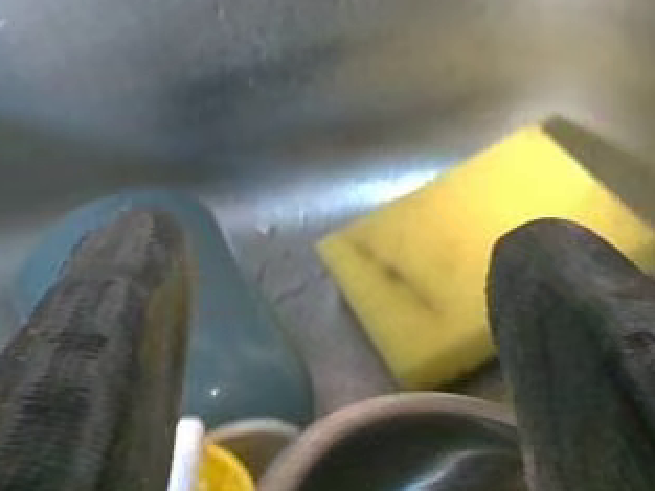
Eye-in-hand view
Input: Work out how much farther the point at (260, 157) lies from the camera than the point at (471, 24) does. (Unit: centimeters) A rough figure will do.
Output: I'd say 4 cm.
Input: I'd like the distance from the camera to the point at (262, 312). (Unit: centimeters) A rough figure will do.
Output: It's 26 cm away.
Input: What's the camera depth reading for the point at (88, 138)? (Unit: centimeters) A rough figure will do.
Output: 33 cm.
Input: Give the depth of the point at (285, 429) relative to the camera. (Unit: centimeters) A rough figure will do.
Output: 22 cm, roughly.
